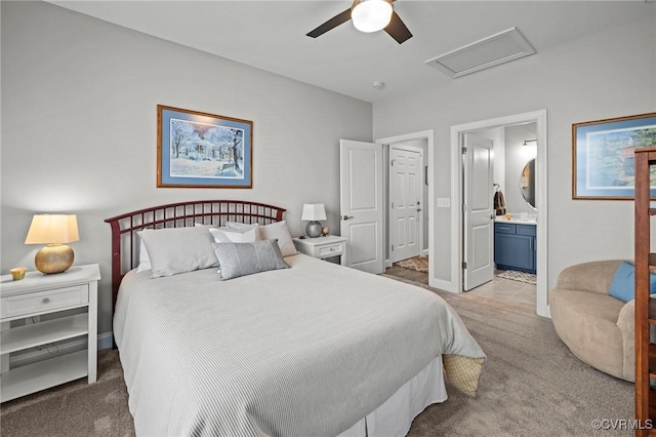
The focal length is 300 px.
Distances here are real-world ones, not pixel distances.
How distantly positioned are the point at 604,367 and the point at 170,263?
3.24 metres

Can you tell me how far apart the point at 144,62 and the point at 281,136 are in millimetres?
1538

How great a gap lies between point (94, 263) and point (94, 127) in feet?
3.75

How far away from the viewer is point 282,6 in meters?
2.41

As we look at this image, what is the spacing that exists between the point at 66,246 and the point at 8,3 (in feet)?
6.03

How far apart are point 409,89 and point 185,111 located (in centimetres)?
292

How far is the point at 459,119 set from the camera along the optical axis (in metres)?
3.86

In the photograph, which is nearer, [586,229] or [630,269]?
[630,269]

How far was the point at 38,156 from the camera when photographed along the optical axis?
2334mm

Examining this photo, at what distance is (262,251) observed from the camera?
8.35 ft

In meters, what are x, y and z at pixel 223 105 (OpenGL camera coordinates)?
(-1.12, 1.22, -3.28)

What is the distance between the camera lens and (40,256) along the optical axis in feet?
6.89

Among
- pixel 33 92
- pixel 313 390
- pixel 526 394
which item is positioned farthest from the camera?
pixel 33 92

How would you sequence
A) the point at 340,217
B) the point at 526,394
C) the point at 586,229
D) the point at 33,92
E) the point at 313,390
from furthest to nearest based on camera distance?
the point at 340,217 → the point at 586,229 → the point at 33,92 → the point at 526,394 → the point at 313,390

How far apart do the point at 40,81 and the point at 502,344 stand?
4312mm

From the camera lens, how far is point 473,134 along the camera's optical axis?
408 cm

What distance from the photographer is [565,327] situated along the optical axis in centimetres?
241

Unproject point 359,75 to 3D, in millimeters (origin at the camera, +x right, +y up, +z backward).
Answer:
(388, 1774, -3758)

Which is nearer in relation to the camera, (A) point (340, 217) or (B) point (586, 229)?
(B) point (586, 229)

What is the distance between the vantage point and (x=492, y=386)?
2.04 m

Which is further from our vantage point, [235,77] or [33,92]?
[235,77]

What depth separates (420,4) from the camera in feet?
7.82

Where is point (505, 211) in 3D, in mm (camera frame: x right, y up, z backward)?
(3286, 123, -5598)
